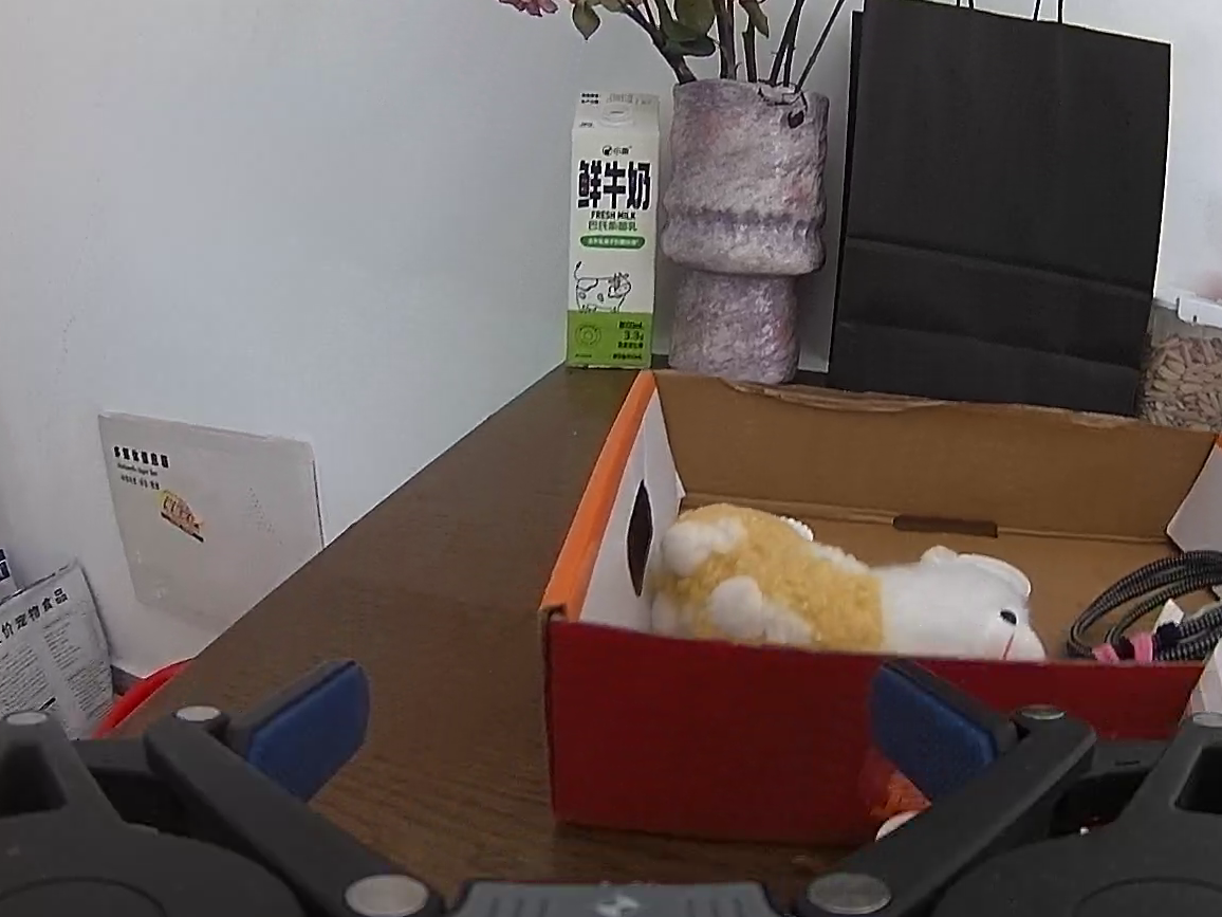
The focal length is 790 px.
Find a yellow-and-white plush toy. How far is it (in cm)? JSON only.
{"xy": [839, 593], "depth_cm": 22.3}
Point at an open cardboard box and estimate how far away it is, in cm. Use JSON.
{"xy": [690, 746], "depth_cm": 18.8}
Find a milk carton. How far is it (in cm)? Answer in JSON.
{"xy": [613, 227], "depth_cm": 63.0}
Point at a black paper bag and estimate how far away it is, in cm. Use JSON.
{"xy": [997, 206], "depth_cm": 53.2}
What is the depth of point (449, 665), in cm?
28.3
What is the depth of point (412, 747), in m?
0.239
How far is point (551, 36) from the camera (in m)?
0.675
